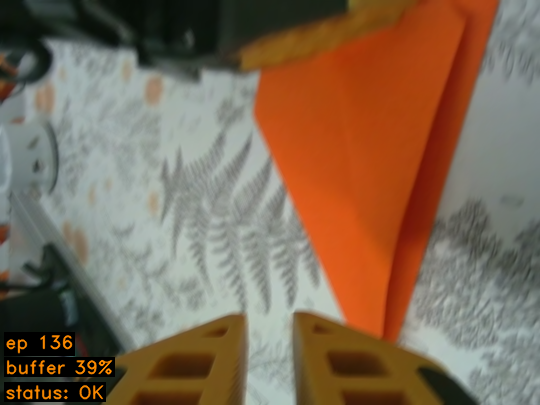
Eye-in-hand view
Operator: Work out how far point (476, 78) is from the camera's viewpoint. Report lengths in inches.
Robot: About 4.4 inches.
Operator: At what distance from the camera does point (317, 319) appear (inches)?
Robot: About 3.4 inches.
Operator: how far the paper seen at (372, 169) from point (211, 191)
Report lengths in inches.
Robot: About 4.1 inches.
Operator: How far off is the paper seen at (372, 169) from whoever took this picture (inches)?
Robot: About 5.4 inches.
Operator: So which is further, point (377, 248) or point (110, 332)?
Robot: Point (110, 332).
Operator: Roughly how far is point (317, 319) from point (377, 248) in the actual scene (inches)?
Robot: About 2.4 inches.
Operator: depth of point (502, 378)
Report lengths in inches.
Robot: About 4.5 inches.
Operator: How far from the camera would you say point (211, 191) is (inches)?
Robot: About 8.2 inches.
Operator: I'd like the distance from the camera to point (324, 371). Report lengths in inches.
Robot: About 2.5 inches.
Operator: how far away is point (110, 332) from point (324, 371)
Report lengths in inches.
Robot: About 12.7 inches.
